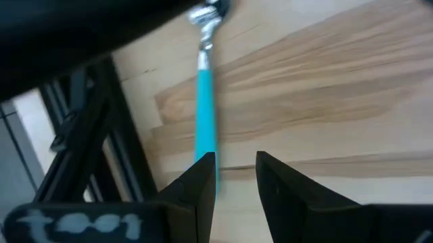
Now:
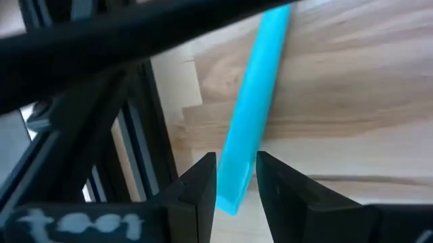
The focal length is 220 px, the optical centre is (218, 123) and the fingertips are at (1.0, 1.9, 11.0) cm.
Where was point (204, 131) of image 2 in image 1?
[167, 143]
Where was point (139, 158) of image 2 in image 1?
[123, 165]
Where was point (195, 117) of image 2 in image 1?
[160, 135]
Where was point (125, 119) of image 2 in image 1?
[111, 140]
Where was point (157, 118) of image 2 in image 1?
[133, 137]
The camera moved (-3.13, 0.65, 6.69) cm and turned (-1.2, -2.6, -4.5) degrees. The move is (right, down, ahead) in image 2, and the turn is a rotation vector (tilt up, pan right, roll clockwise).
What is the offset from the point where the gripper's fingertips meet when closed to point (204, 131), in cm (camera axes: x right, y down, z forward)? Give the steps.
Match in image 1: (167, 143)
Lens distortion: small
Corrected for the turn = (167, 143) rotated by (1.2, 2.6, 4.5) degrees = (176, 135)
Parallax in x = 176 − 204 = -28 px
Pixels from centre = 176 − 218 = -42 px
Depth = (focal length × move right − pixels from centre × move ahead) ÷ parallax = (220 × (-3.13) − (-42) × 6.69) ÷ (-28) = (-688.6 − (-280.98)) ÷ (-28) = -407.62 ÷ (-28) = 14.6 cm
Right of the camera = (x − centre x) × depth ÷ focal length = (204 − 218) × 14.6 ÷ 220 = -0.9 cm
Down from the camera = (y − centre y) × depth ÷ focal length = (131 − 123) × 14.6 ÷ 220 = 0.5 cm
Offset = (right, down, depth) − fingertips = (-0.9, 0.5, 14.6) − (1.0, 1.9, 11.0) = (-1.9, -1.4, 3.6) cm
Between the fingers? no
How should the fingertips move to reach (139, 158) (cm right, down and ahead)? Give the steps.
Match in image 1: (123, 165)
Lens distortion: small
Corrected for the turn = (123, 165) rotated by (1.2, 2.6, 4.5) degrees = (132, 152)
Parallax in x = 132 − 139 = -7 px, too small to triangulate
Estimated depth ≈ 15.0 cm
Right of the camera = (x − centre x) × depth ÷ focal length = (139 − 218) × 15.0 ÷ 220 = -5.4 cm
Down from the camera = (y − centre y) × depth ÷ focal length = (158 − 123) × 15.0 ÷ 220 = 2.4 cm
Offset = (right, down, depth) − fingertips = (-5.4, 2.4, 15.0) − (1.0, 1.9, 11.0) = (-6.4, 0.5, 4.0) cm
Between the fingers? no
